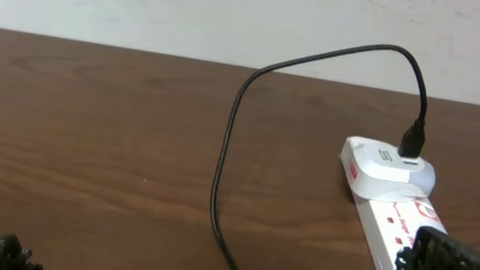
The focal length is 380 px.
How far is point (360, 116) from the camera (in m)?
0.507
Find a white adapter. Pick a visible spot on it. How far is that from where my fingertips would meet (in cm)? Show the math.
Where the fingertips would meet: pixel (208, 268), depth ≈ 9.5 cm
White adapter: pixel (392, 180), depth ≈ 32.9 cm
Ahead = object depth - fingertip depth = 32.9 - 9.5 = 23.4 cm
Right of the fingertips ≈ 15.8 cm
Down from the fingertips ≈ 1.1 cm
Straight-line distance = sqrt(ahead^2 + right^2 + down^2) = sqrt(23.4^2 + 15.8^2 + 1.1^2) = 28.3 cm
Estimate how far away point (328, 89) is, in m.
0.570
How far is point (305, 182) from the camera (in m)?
0.379
